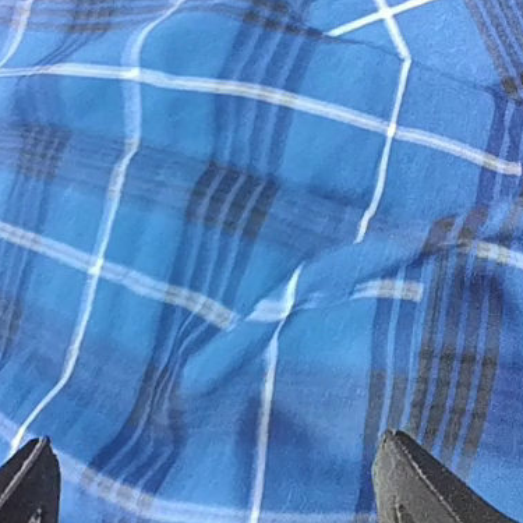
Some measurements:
Horizontal alignment with the navy garment at pixel (239, 183) requires moving which way, left or right?
Answer: right
What is the vertical displacement of the navy garment at pixel (239, 183) from the gripper axis in the gripper's own frame? Round it.
Answer: up: 1 centimeter
how far do the fingers have to go forward to get to the navy garment at pixel (239, 183)
Round it.
Answer: 15 centimeters
